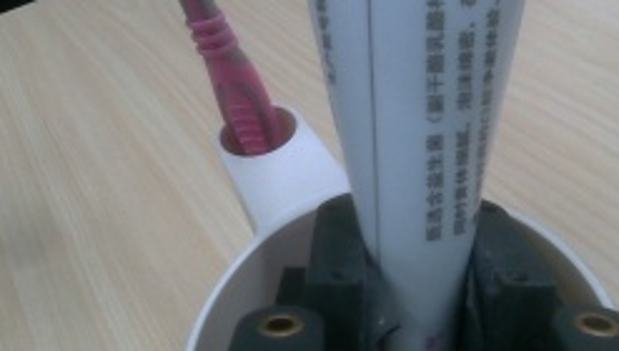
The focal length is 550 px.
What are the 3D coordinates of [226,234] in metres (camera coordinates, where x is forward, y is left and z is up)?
(0.249, 0.037, -0.027)

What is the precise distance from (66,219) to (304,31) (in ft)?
0.602

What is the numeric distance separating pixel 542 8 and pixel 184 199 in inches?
9.65

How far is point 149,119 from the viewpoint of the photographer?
32.2 cm

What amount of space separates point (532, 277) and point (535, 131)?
20.7 cm

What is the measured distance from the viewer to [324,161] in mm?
111

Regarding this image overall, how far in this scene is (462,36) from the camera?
0.202ft

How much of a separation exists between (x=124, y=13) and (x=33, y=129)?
5.02 inches

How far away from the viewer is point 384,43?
63 mm

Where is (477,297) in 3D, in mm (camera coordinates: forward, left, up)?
(76, -24, -18)

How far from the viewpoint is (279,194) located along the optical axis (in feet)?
0.338

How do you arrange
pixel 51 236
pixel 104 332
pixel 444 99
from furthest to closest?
pixel 51 236
pixel 104 332
pixel 444 99

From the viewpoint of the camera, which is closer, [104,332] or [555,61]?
[104,332]

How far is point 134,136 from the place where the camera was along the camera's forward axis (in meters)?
0.313

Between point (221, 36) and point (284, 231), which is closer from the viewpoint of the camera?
point (284, 231)

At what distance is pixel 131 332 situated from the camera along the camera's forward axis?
0.223 meters

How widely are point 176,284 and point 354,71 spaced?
189 millimetres

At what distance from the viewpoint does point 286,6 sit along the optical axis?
1.266 feet

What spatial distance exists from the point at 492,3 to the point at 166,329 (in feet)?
0.638

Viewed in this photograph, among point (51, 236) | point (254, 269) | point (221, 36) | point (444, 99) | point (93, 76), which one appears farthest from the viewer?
point (93, 76)

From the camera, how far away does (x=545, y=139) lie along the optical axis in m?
0.255

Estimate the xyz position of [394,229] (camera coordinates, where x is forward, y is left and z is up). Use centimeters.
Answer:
(7.4, -1.2, -0.7)

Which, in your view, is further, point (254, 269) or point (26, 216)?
point (26, 216)
